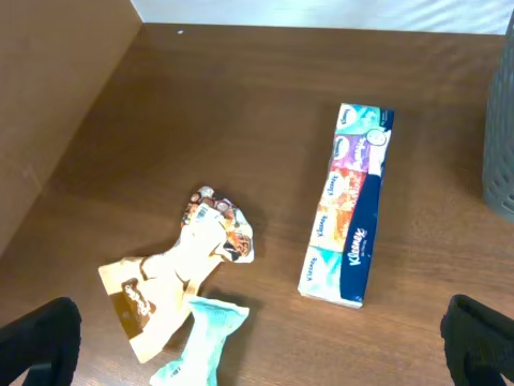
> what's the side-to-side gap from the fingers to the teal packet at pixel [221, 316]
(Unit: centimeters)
left 6.5 cm
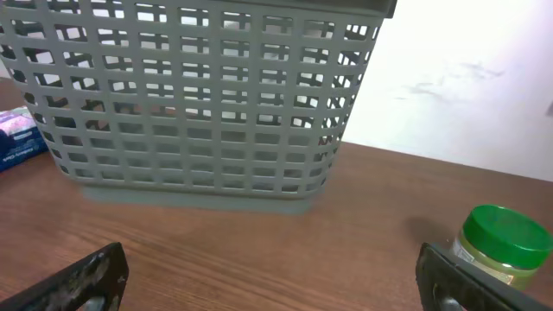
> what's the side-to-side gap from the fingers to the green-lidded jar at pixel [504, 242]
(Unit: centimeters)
right 21.3 cm
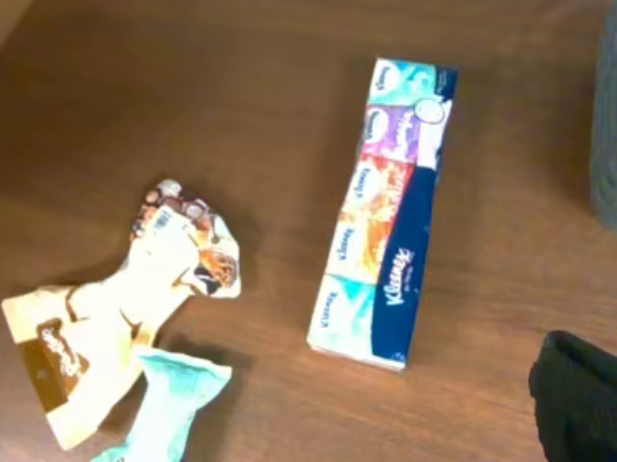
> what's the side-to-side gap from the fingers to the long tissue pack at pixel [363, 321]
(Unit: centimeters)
right 6.5 cm
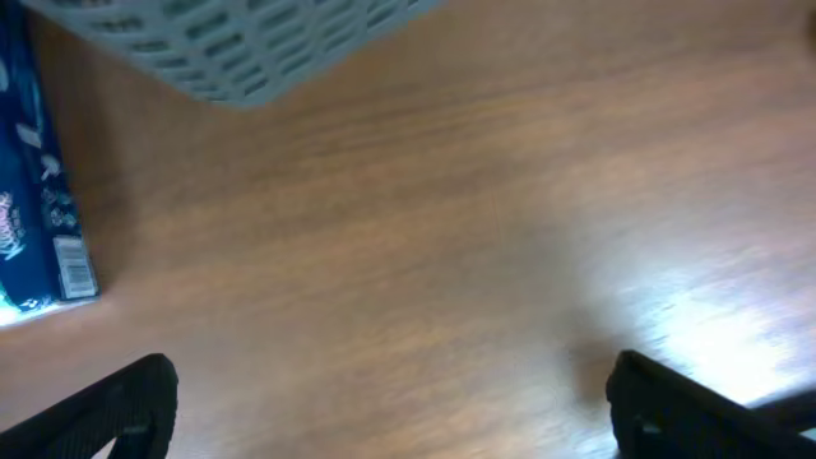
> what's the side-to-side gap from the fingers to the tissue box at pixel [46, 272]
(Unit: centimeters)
left 25.2 cm
